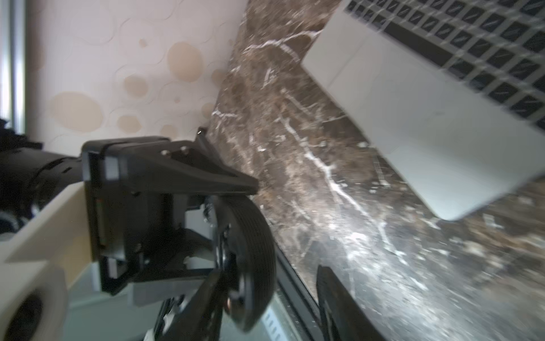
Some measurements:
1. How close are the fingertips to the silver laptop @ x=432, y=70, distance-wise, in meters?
The gap between the jaw tips and the silver laptop @ x=432, y=70 is about 0.253 m.
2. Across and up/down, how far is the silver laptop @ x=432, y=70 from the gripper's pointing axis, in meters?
The in-plane displacement from the gripper axis to the silver laptop @ x=432, y=70 amounts to 0.171 m right and 0.085 m up.
